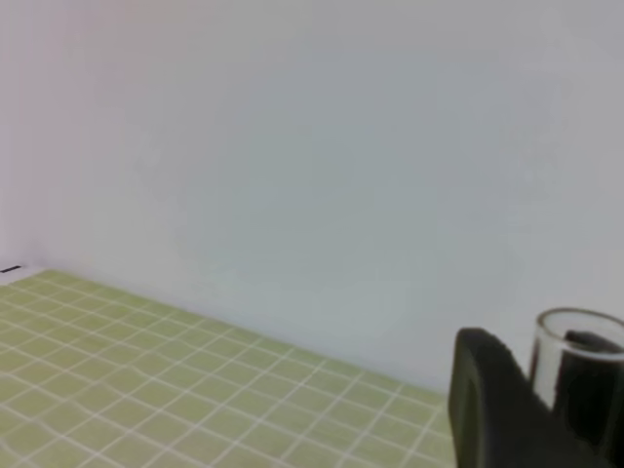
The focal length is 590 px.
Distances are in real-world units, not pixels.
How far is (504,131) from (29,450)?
517mm

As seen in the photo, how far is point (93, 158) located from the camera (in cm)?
85.9

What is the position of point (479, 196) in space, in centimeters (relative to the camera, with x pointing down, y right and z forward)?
(-5.3, 17.3, 57.8)

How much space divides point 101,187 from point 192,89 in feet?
0.758

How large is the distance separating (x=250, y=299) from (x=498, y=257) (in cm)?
32.3

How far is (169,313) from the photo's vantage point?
814 millimetres

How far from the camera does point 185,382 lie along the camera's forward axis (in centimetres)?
64.8

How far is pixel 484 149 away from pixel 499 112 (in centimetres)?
3.6

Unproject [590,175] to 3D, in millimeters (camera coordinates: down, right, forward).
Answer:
(-67, 253, 523)

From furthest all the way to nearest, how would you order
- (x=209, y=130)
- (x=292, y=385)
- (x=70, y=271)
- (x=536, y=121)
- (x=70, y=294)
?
1. (x=70, y=271)
2. (x=70, y=294)
3. (x=209, y=130)
4. (x=292, y=385)
5. (x=536, y=121)

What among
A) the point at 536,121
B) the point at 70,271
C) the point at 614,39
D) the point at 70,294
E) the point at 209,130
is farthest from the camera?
the point at 70,271

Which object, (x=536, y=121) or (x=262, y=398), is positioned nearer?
(x=536, y=121)

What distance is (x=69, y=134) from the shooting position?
87.3 centimetres

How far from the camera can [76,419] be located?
1.895 feet

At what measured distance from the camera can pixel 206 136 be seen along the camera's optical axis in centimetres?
73.8

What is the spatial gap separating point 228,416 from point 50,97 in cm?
56.8

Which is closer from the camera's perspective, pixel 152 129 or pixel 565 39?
pixel 565 39

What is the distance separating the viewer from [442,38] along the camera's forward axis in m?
0.558

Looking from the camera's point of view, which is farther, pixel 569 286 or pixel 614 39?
pixel 569 286

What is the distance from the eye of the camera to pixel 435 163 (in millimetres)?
592

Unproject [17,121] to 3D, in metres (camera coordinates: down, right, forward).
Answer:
(-0.203, -0.443, 0.933)

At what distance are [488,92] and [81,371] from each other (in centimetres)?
51.4

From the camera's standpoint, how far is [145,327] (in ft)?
2.533
